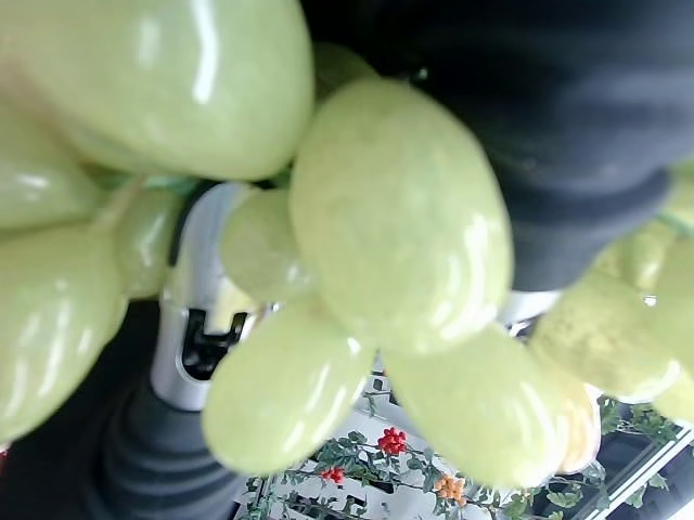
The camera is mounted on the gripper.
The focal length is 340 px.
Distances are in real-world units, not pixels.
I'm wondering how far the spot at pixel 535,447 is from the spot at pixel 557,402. They're about 1.1 centimetres apart.
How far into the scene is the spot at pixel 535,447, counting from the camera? That's 6.0 centimetres.
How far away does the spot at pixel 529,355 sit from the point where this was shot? Its depth is about 6.7 centimetres.
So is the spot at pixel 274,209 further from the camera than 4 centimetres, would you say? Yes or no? yes
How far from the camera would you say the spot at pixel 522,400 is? Roughly 6.1 centimetres from the viewpoint.
